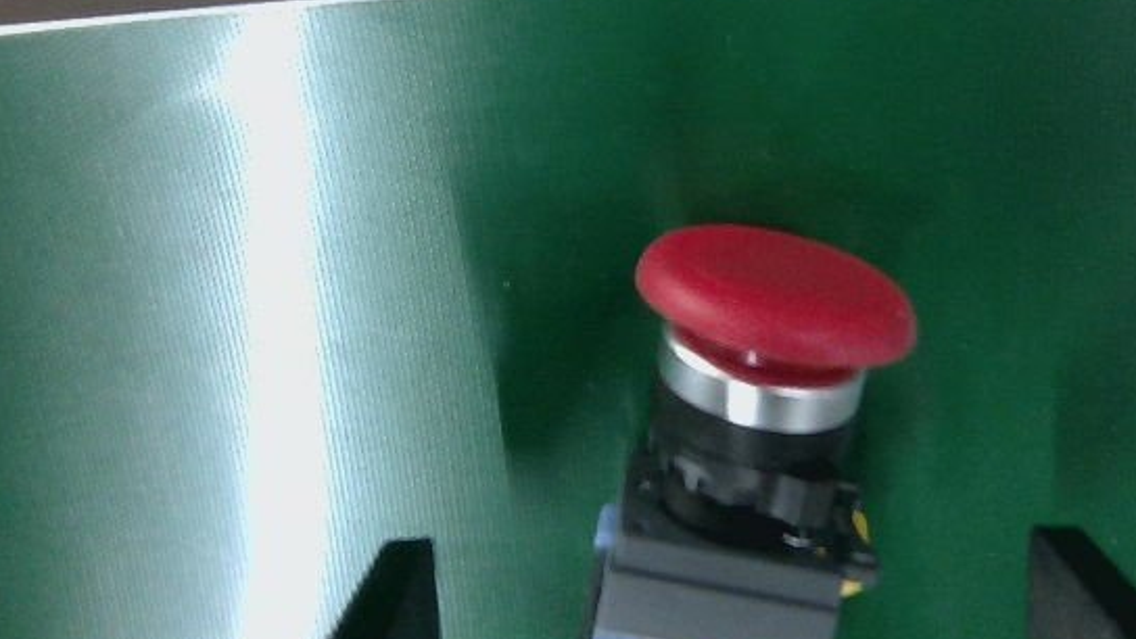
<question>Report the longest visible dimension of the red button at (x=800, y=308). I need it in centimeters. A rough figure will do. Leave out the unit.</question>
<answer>4</answer>
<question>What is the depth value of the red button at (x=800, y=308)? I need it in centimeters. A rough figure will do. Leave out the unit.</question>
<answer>14</answer>
